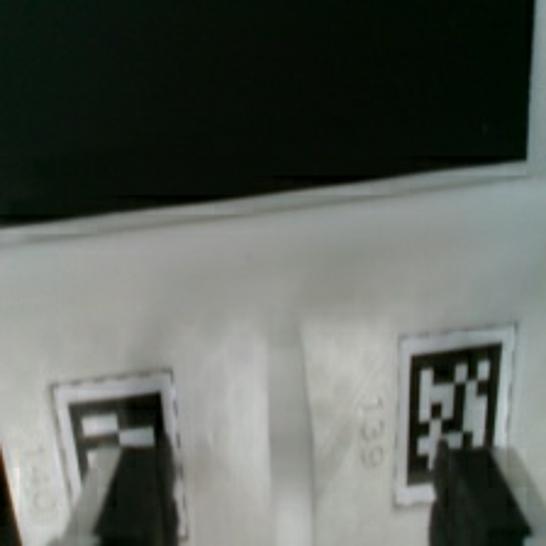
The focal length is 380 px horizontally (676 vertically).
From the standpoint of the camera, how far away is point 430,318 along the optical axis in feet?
0.271

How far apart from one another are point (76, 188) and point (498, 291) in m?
0.092

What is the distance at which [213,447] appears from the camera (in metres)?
0.087

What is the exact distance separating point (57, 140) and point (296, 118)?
0.051 meters

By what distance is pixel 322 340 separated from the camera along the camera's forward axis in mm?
83

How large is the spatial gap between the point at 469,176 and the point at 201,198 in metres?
0.058

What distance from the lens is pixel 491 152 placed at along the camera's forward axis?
86 millimetres

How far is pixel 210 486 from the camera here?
8.9 cm

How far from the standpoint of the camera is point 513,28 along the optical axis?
0.267ft

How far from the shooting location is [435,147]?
3.38 inches

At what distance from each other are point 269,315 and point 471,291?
0.141 feet

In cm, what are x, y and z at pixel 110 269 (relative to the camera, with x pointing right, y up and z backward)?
(-3.4, 0.0, -7.9)

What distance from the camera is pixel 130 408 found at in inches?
3.09

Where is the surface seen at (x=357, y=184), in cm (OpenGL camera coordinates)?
(1.8, 1.1, -8.7)

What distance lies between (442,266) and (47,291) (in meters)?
0.081

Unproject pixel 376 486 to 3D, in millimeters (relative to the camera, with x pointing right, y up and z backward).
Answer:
(23, -29, -91)

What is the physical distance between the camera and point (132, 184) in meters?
0.085
